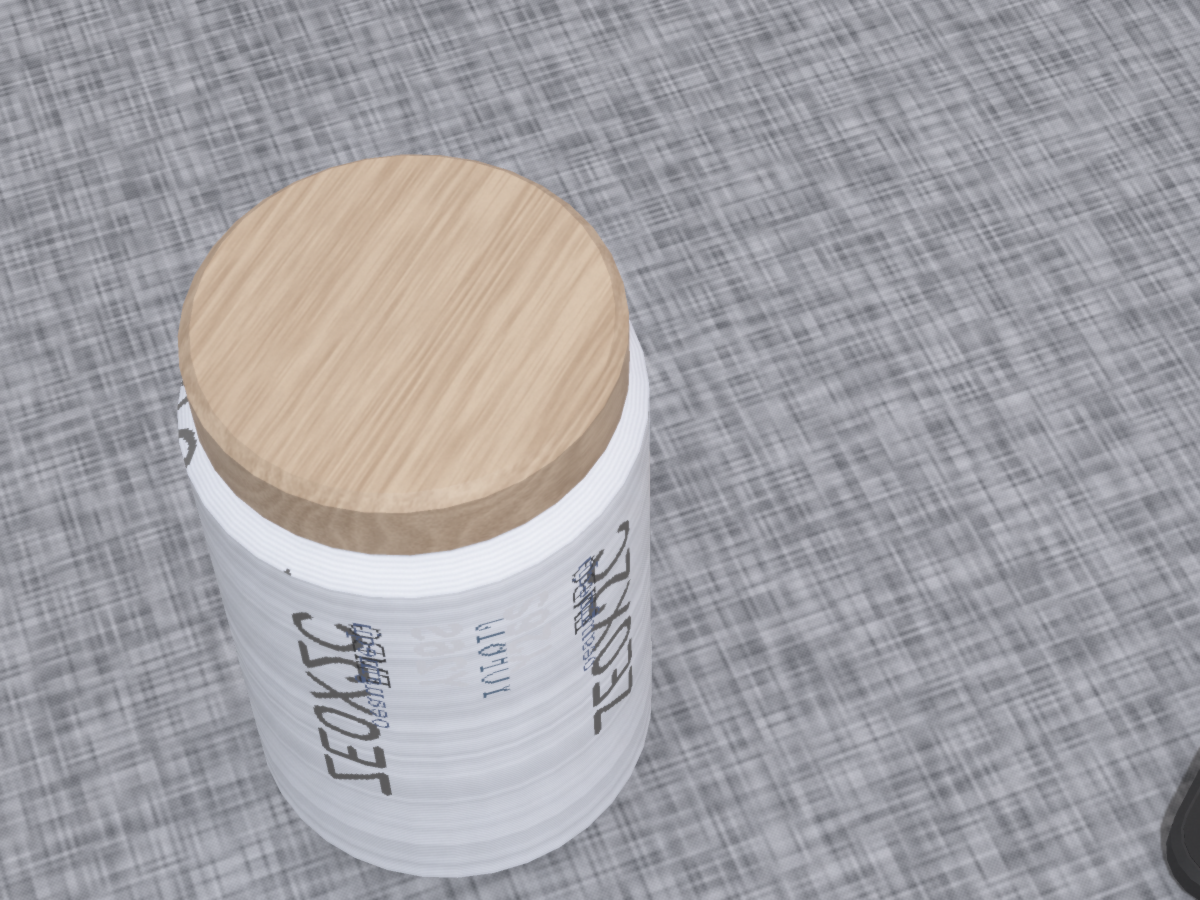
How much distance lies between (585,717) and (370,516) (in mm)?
77

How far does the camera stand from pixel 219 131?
0.555 metres

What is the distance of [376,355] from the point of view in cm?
36.9

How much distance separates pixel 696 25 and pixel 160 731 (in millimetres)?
205

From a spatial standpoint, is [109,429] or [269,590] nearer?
[269,590]

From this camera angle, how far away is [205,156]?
0.551 meters

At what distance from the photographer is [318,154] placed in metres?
0.550

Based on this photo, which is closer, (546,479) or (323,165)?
(546,479)

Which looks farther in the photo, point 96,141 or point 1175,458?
point 96,141

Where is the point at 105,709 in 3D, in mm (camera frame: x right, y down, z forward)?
(-92, 48, 473)

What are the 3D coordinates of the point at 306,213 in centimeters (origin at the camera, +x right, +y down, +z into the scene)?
(-4.4, -3.6, 38.4)

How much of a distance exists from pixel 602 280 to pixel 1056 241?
184mm

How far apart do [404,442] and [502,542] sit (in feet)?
0.072

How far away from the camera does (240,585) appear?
1.272ft

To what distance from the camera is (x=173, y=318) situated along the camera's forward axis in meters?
0.526

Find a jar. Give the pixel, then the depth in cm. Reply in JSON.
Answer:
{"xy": [427, 506], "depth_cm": 35.5}

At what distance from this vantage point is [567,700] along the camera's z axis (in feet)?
1.344

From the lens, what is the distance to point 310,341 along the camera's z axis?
370mm
